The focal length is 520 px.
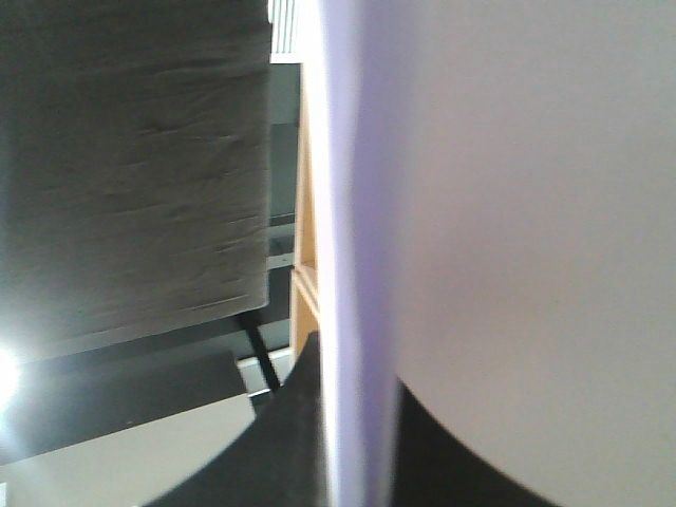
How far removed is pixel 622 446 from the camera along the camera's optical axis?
0.253 meters

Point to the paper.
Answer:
[506,191]

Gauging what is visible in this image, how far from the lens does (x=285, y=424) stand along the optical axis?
0.080 metres

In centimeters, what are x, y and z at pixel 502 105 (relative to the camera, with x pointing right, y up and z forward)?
(7.7, 6.2, 24.6)

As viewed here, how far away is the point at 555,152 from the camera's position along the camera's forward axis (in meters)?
0.238

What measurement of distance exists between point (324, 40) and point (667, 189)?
176 mm

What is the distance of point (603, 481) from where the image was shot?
0.261 metres

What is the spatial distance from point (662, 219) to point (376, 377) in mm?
193

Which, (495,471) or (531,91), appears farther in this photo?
(531,91)

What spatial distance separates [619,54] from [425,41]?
0.080 metres

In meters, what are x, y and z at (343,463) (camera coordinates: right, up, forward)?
(0.002, -0.045, 0.106)

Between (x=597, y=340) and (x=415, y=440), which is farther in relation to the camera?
(x=597, y=340)

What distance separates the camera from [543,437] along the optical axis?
0.265 meters

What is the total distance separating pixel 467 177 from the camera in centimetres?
25.6

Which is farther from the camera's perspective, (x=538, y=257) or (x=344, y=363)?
(x=538, y=257)

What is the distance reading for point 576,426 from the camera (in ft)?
0.858

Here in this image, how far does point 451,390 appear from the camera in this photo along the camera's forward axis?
0.859ft

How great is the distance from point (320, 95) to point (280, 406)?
5.7cm
